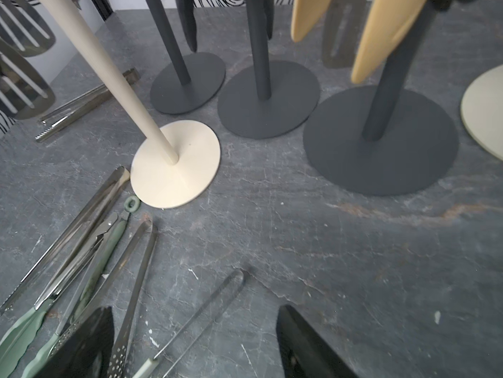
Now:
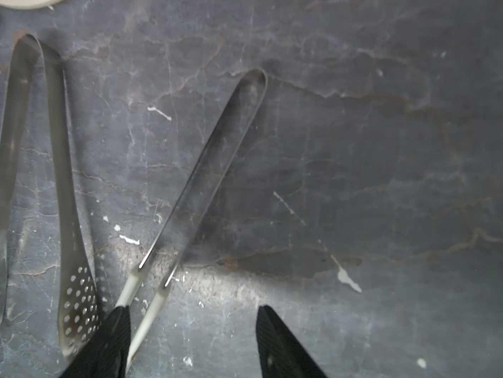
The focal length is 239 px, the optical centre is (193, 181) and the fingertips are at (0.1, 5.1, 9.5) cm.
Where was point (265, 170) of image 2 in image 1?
[239, 328]
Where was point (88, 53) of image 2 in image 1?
[170, 233]
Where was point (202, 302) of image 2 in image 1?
out of view
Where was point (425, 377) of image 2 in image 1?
out of view
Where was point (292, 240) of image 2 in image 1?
out of view
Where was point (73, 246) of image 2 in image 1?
[124, 334]
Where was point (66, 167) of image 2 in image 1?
[139, 285]
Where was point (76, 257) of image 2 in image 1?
[122, 341]
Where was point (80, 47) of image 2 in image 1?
[168, 229]
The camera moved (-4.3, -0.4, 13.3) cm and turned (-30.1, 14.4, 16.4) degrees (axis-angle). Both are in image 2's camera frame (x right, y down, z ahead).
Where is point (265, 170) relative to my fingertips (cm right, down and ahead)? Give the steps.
In image 1: (239, 328)
Lens distortion: small
With the camera's turn undone = (239, 328) rotated by (30.1, -14.4, -16.4) degrees = (192, 179)
Parallax in x = 192 − 265 = -73 px
Pixels from centre = 192 − 193 = -1 px
Depth = (focal length × move right − pixels from centre × move ahead) ÷ parallax = (239 × (-4.3) − (-1) × 13.3) ÷ (-73) = (-1027.7 − (-13.3)) ÷ (-73) = -1014.4 ÷ (-73) = 13.9 cm
Right of the camera = (x − centre x) × depth ÷ focal length = (265 − 193) × 13.9 ÷ 239 = 4.2 cm
Down from the camera = (y − centre y) × depth ÷ focal length = (170 − 181) × 13.9 ÷ 239 = -0.6 cm
Offset = (right, down, depth) − fingertips = (4.2, -0.6, 13.9) − (0.1, 5.1, 9.5) = (4.1, -5.7, 4.4) cm
Between the fingers? no
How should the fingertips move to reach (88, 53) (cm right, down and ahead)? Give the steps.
In image 1: (170, 233)
Lens distortion: small, but non-square pixels can throw off triangulation
Depth ≈ 14.3 cm
Right of the camera ≈ -6.3 cm
Down from the camera ≈ -7.1 cm
Offset = (right, down, depth) − fingertips = (-6.3, -7.1, 14.3) − (0.1, 5.1, 9.5) = (-6.4, -12.2, 4.8) cm
Between the fingers? no
